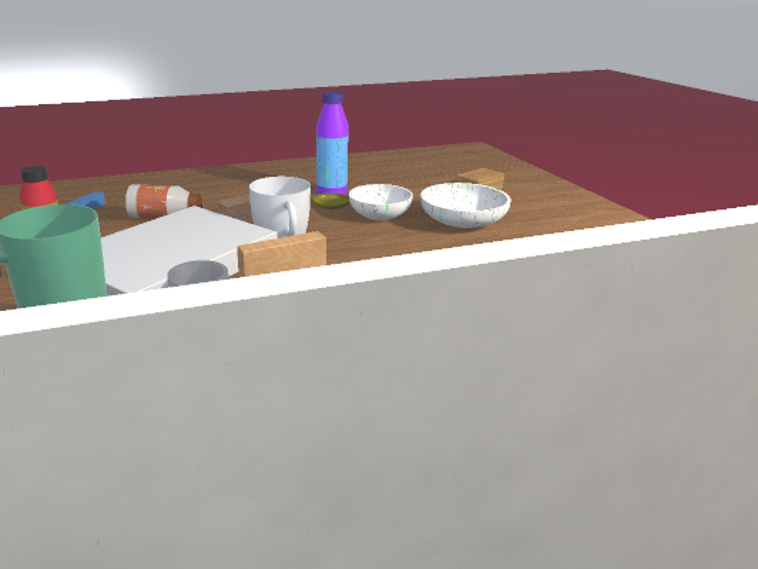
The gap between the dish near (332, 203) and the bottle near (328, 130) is 0.3 inches.
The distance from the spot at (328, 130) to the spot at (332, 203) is 4.3 inches.
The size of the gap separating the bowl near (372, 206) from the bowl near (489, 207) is 0.5 inches.
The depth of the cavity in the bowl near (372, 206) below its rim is 1.2 inches.
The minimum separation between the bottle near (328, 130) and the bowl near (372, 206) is 2.2 inches.
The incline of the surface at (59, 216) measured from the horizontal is 89 degrees.
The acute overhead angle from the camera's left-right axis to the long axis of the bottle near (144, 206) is 3 degrees.
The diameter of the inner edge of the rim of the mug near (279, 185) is 3.1 inches.
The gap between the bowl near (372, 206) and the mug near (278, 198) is 2.7 inches.
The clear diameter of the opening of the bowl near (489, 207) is 4.5 inches.
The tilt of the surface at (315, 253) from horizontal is 90 degrees.
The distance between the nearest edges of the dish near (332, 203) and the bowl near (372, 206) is 0.6 inches.
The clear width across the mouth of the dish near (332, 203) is 2.1 inches.
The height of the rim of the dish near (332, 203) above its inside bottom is 0.3 inches.
